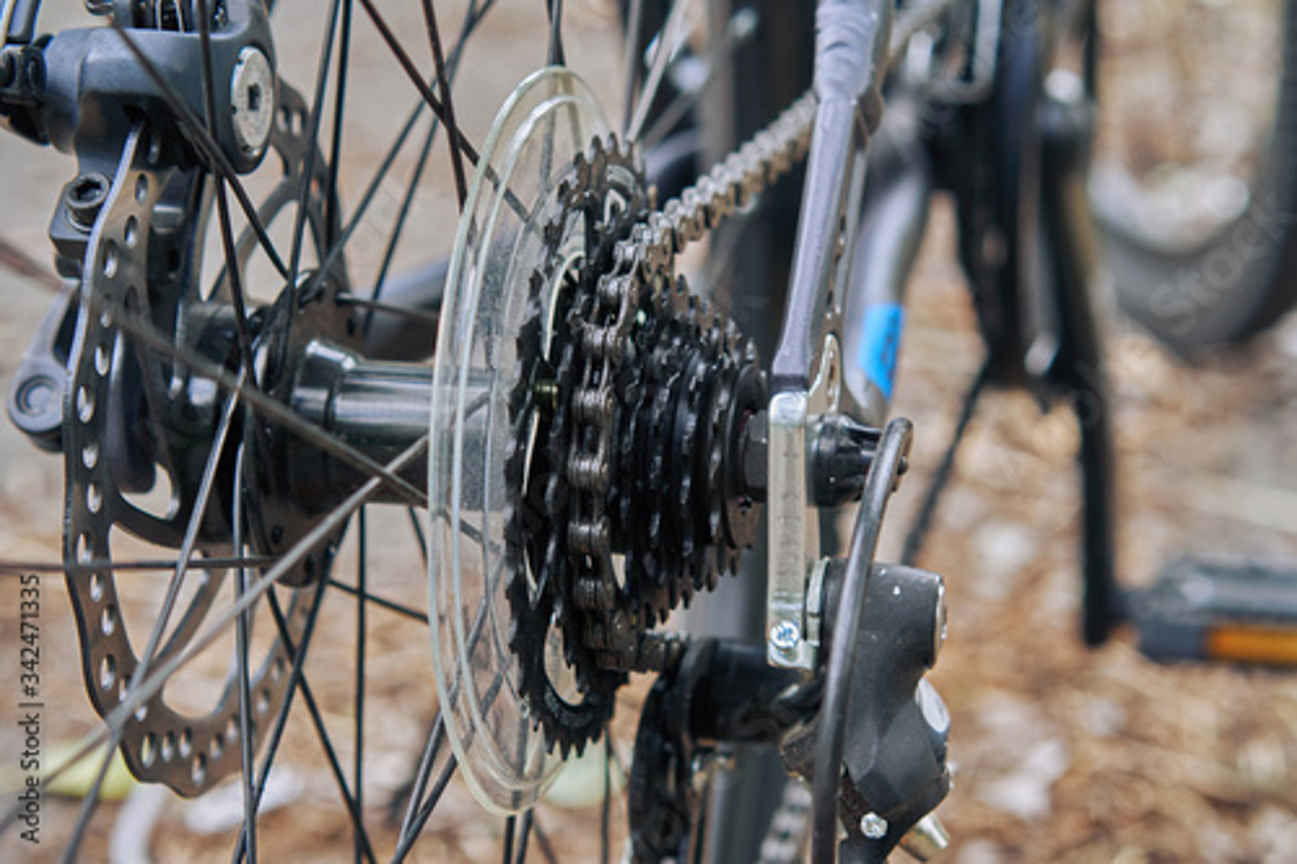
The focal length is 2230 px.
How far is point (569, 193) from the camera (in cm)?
49.2
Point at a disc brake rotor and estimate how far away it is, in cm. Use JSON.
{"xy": [162, 468], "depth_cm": 52.8}
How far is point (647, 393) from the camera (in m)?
0.49
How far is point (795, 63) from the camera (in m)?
0.72
